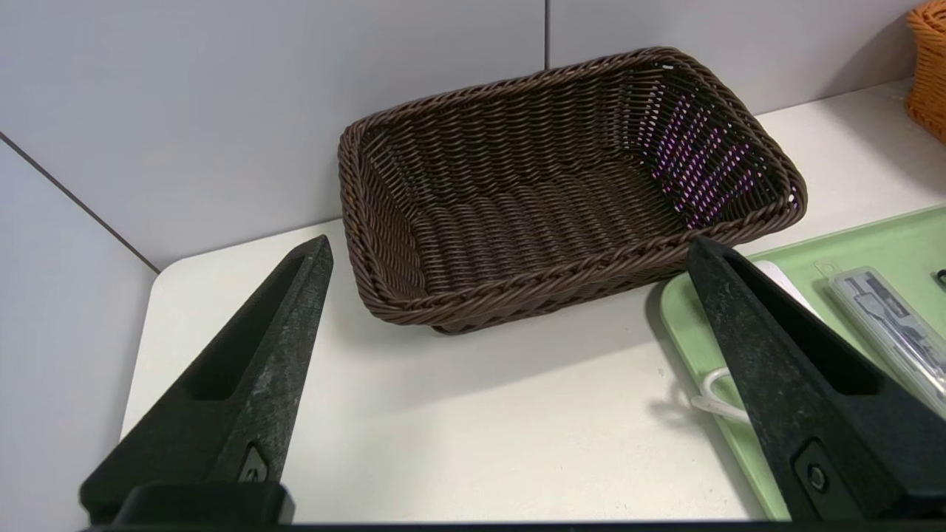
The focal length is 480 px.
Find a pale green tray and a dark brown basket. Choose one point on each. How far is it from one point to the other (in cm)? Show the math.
Pale green tray: at (898, 244), depth ≈ 37.4 cm
Dark brown basket: at (536, 185), depth ≈ 45.2 cm
Difference in the image plane ≈ 28.2 cm
Depth difference = 45.2 - 37.4 = 7.8 cm
Total distance = √(difference in the image plane² + depth difference²) = √(28.2² + 7.8²) = 29.3 cm
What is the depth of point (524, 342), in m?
0.369
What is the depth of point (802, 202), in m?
0.295
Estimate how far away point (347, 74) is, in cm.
36.1
